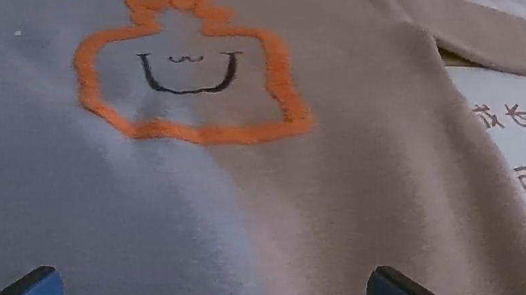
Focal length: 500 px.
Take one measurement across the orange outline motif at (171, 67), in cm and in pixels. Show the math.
Physical size ≈ 14.3 cm
Edges: (75, 69), (289, 66)
Apparent size = √((289 - 75)² + (69 - 66)²) = 214 px
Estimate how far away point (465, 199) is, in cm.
25.8
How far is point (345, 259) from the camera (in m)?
0.226
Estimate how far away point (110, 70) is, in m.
0.319
